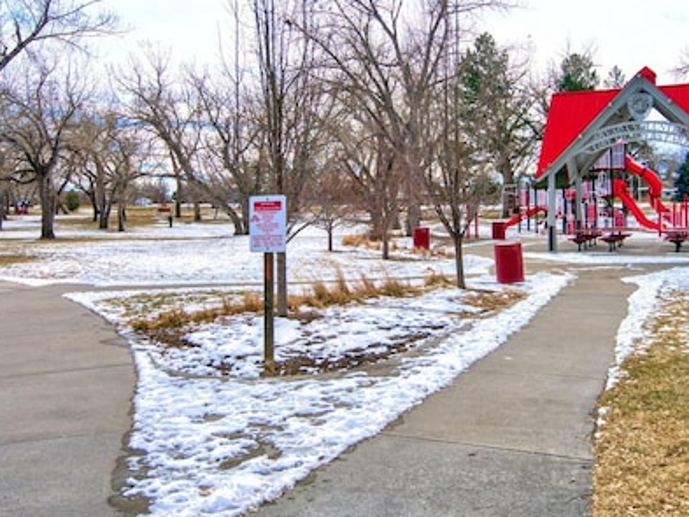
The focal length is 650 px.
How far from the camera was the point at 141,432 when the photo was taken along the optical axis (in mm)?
5022

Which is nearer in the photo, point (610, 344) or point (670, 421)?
point (670, 421)

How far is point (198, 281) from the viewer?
1615 centimetres

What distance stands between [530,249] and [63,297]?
16794 mm

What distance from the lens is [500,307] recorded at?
10.8 meters

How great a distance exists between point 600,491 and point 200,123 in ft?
117

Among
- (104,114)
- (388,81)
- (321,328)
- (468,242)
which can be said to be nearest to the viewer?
(321,328)

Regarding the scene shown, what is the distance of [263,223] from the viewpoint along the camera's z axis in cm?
689

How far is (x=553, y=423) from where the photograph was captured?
16.1 feet

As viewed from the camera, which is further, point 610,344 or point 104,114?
point 104,114

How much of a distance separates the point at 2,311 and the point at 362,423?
8.63 metres

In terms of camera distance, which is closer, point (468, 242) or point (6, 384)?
point (6, 384)

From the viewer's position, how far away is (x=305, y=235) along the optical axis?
3859cm

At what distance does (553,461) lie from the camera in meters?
4.16

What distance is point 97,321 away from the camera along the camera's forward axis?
33.0ft

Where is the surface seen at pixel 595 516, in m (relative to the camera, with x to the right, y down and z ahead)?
(1.28, 1.32, 3.36)

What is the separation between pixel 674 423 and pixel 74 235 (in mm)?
41453

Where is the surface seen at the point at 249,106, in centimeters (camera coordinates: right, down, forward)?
(-164, -266, 1138)

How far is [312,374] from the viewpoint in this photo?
6726 mm

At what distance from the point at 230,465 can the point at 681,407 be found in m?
3.44

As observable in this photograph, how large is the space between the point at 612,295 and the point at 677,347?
16.1 ft

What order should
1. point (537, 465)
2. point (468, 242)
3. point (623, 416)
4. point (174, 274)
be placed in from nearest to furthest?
point (537, 465) → point (623, 416) → point (174, 274) → point (468, 242)

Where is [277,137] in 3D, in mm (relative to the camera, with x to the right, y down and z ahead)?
(-825, -1513, 8144)
